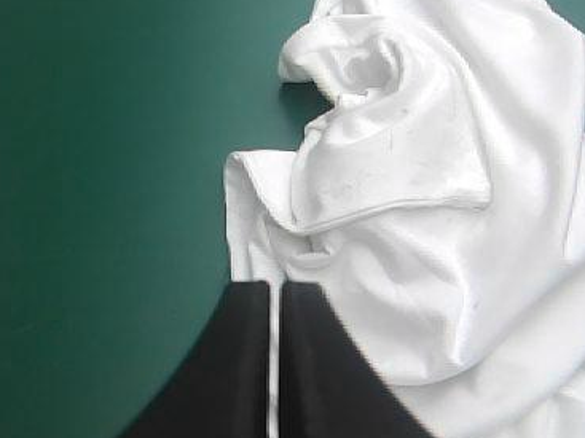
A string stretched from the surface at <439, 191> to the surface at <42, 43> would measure 30 centimeters.
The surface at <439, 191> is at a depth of 43 centimeters.
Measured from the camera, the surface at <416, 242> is 42 centimeters away.
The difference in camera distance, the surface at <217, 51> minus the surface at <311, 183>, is 10 centimeters.
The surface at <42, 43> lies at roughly 54 centimeters from the camera.
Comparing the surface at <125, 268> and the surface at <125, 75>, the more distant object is the surface at <125, 75>.
